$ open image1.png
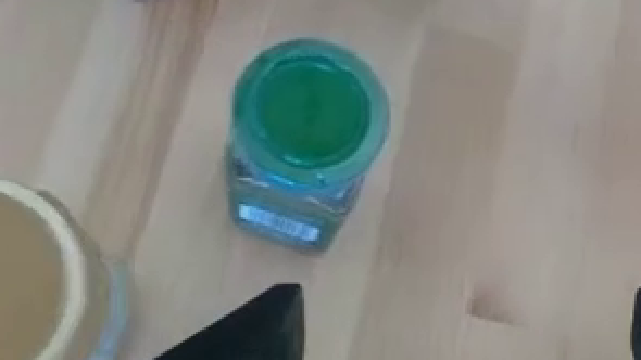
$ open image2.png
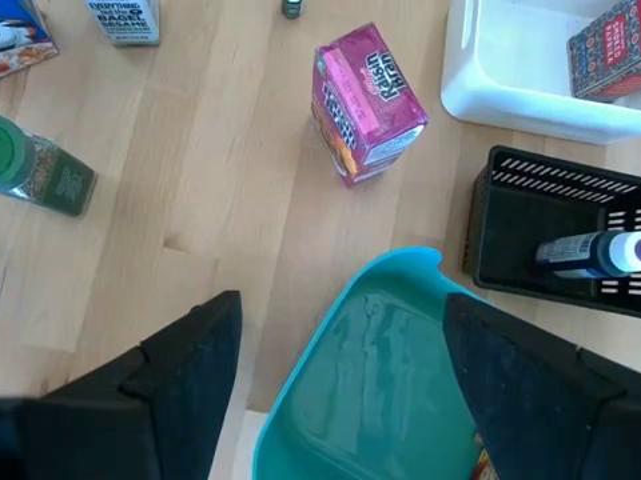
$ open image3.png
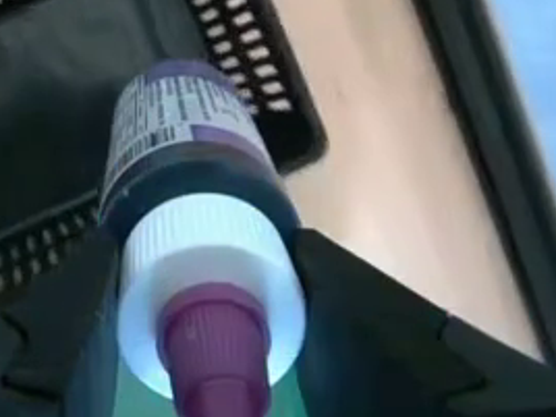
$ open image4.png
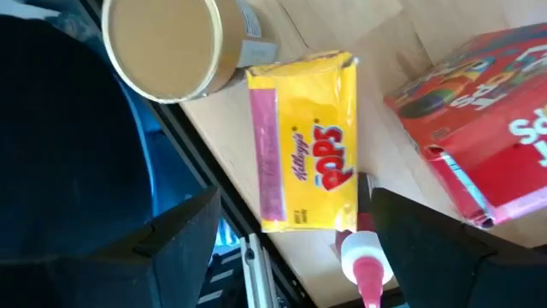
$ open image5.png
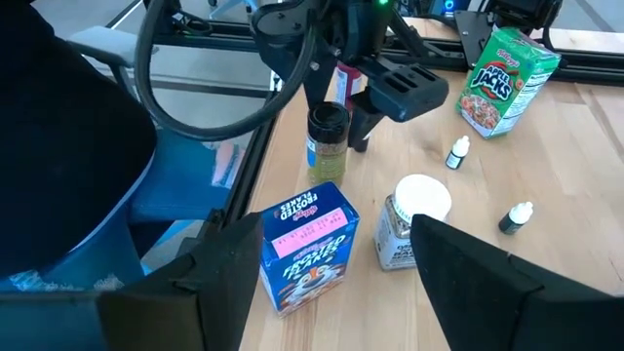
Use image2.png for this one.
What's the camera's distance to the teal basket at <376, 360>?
36.1 centimeters
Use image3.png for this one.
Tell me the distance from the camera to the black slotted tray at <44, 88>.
25.6 centimeters
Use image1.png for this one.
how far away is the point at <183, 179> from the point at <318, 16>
9.6 centimeters
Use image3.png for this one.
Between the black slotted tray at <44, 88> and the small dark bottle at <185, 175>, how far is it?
17.6 centimeters
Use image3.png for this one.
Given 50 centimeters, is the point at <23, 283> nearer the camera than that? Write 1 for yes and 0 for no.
1
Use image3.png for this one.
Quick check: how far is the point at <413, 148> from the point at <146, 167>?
22.5 centimeters
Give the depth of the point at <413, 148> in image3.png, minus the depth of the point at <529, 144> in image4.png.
23.0 centimeters
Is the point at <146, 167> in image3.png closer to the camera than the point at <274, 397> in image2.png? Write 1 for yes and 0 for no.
1
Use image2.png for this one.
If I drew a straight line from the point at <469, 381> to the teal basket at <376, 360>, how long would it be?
27.5 centimeters
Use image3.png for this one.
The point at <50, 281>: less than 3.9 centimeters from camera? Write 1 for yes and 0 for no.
0
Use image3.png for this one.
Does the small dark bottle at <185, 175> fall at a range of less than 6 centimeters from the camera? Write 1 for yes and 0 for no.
0
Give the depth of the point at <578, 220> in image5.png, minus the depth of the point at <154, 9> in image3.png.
9.6 centimeters
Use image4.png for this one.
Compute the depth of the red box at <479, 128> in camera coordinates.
9.1 centimeters
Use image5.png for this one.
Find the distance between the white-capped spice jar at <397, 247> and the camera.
27.9 centimeters
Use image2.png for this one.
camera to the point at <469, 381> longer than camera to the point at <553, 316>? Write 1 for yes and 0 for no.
0
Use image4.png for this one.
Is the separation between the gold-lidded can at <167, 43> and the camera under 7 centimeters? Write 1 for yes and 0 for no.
0
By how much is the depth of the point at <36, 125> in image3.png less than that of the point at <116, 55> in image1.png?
5.7 centimeters
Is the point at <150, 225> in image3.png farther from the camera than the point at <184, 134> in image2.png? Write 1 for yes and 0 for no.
0
